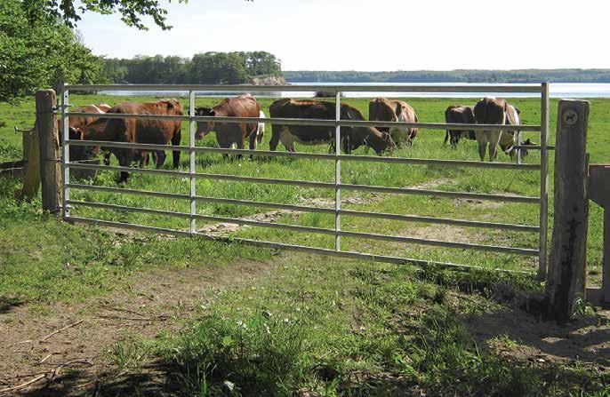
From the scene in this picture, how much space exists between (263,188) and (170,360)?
734 centimetres

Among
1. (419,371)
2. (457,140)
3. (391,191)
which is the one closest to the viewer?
(419,371)

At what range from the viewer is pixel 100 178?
1281cm

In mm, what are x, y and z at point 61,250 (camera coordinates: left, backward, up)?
(2641, -8336, -560)

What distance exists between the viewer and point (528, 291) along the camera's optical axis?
6.58m

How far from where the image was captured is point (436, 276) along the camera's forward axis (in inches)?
282

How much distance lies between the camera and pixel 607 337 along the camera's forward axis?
5.77 meters

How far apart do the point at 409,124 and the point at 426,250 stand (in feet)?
5.95

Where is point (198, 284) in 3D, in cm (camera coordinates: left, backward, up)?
(99, -712, -80)

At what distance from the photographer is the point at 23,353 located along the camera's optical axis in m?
5.34

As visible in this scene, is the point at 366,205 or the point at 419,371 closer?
the point at 419,371

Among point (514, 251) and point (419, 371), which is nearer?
point (419, 371)

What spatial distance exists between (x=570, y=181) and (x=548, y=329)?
1.21m

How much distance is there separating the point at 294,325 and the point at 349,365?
54 cm

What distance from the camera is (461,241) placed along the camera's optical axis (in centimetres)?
921

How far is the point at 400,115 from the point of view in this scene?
24.7 meters

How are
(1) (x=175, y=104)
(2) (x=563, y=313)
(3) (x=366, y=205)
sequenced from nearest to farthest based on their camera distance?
(2) (x=563, y=313) < (3) (x=366, y=205) < (1) (x=175, y=104)

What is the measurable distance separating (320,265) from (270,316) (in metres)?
2.15

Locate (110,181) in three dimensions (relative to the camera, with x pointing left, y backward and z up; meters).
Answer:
(3.30, -13.04, 0.29)

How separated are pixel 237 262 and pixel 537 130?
3.22 metres

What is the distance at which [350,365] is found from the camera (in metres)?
4.81

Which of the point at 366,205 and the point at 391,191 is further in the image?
the point at 366,205

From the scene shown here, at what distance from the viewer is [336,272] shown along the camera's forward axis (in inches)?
294
